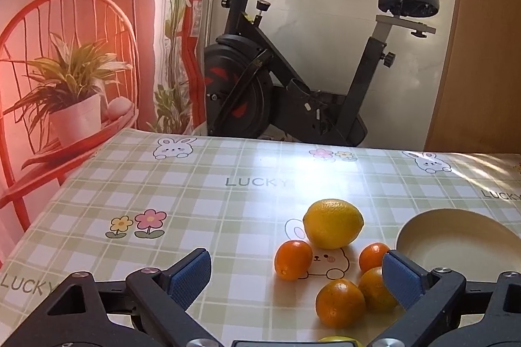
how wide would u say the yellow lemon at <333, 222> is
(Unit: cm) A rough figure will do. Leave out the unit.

6

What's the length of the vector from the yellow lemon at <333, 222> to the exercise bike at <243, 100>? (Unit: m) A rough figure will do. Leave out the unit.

1.05

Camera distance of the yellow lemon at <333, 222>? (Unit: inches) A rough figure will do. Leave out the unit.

12

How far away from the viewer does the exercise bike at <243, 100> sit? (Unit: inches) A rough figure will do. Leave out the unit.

50

